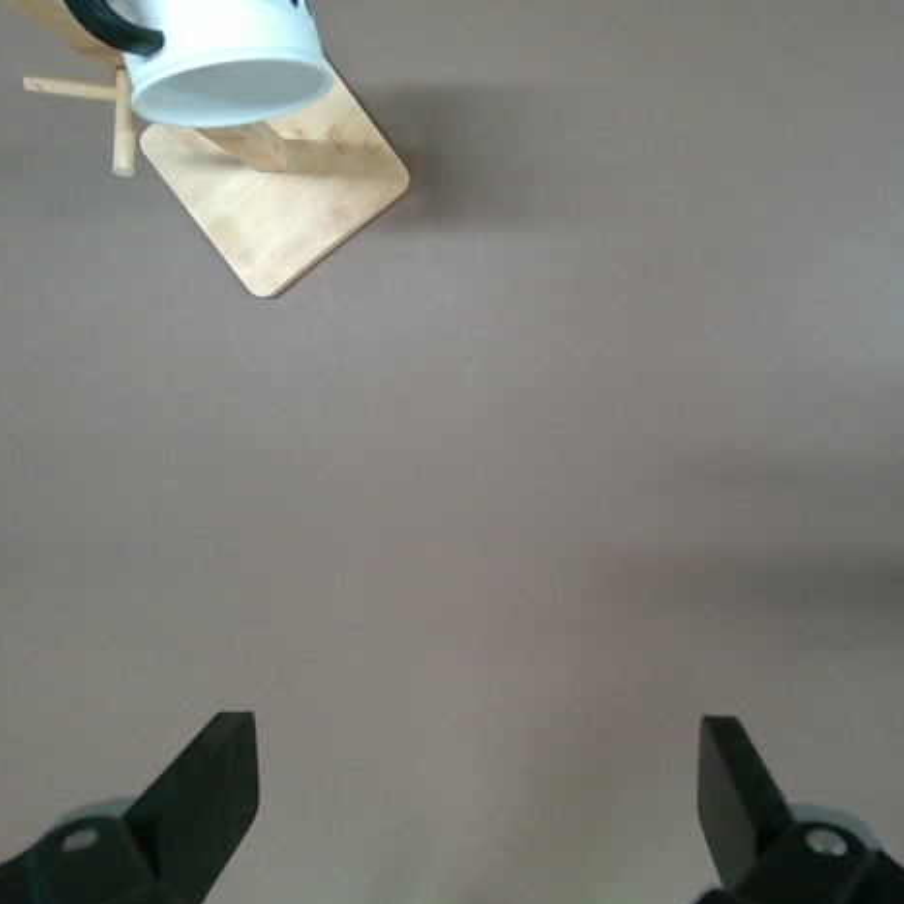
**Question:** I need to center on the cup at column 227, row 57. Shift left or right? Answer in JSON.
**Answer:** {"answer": "left"}

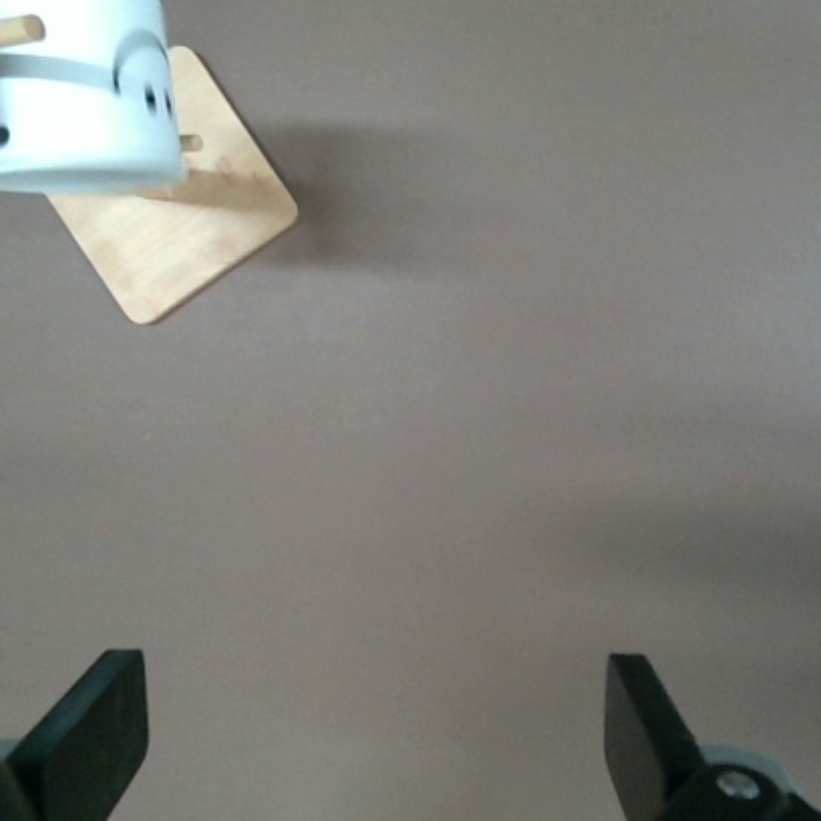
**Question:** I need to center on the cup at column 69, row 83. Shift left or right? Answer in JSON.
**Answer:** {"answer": "left"}

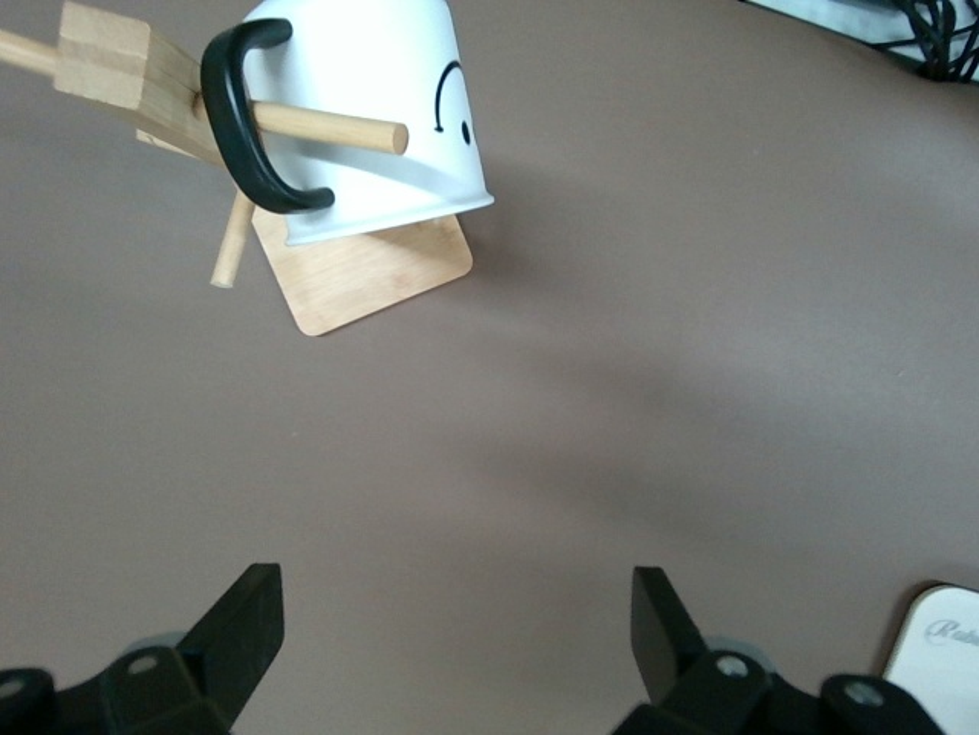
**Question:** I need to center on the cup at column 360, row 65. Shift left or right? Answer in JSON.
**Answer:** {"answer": "left"}

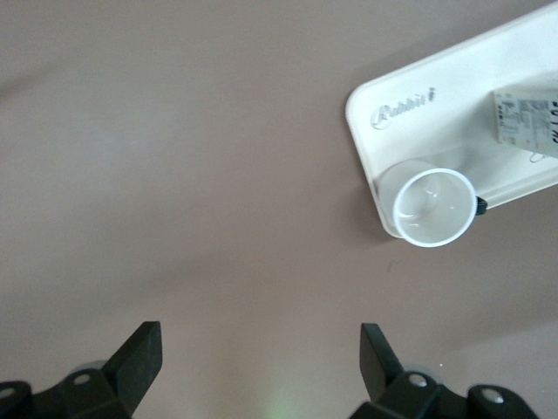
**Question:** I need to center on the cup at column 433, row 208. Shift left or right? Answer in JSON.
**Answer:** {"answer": "right"}

